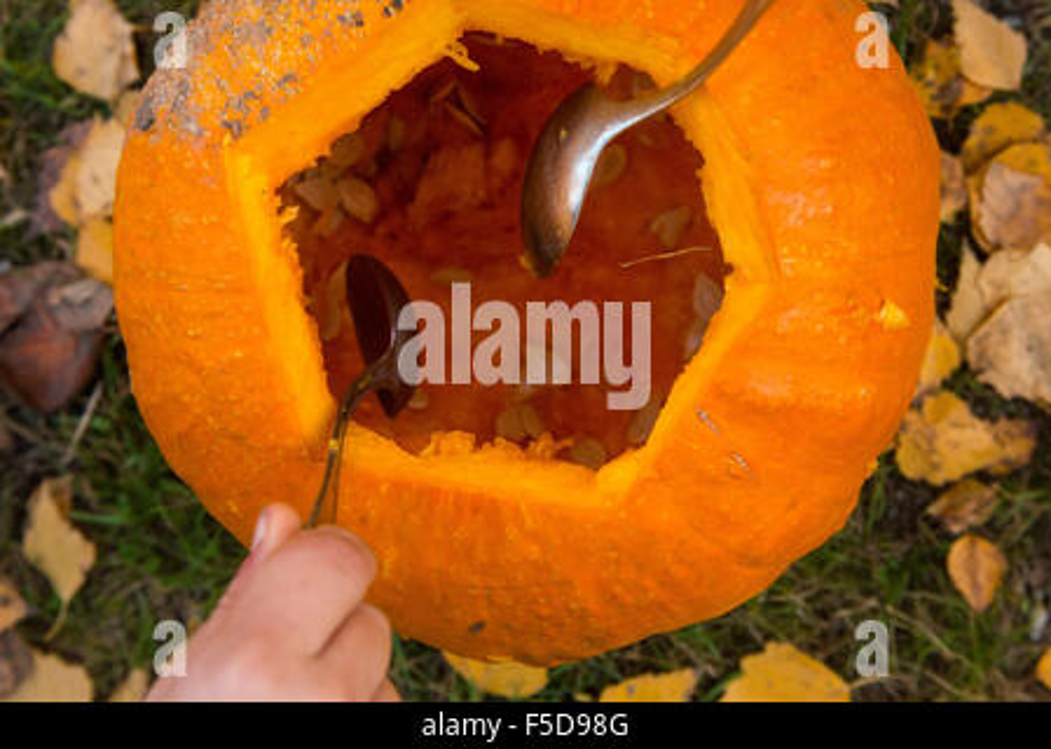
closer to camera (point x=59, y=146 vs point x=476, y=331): Point x=476, y=331.
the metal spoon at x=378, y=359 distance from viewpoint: 0.55 meters.
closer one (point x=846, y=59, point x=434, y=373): Point x=846, y=59.
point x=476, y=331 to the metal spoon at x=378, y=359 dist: 0.07 meters.
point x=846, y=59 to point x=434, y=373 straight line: 0.20 meters.
